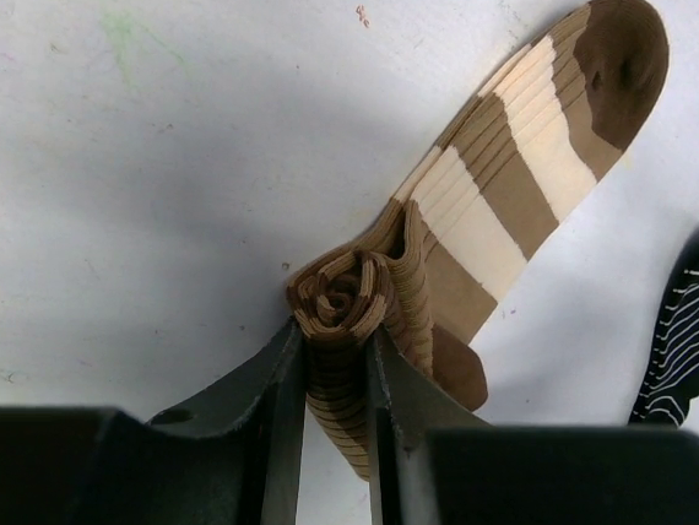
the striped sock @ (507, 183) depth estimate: 179 millimeters
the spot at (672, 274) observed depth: 301 millimeters
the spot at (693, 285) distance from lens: 297 millimeters
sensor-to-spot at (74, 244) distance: 116 millimeters
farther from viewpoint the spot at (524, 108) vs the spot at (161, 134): the spot at (524, 108)
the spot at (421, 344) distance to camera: 168 millimeters
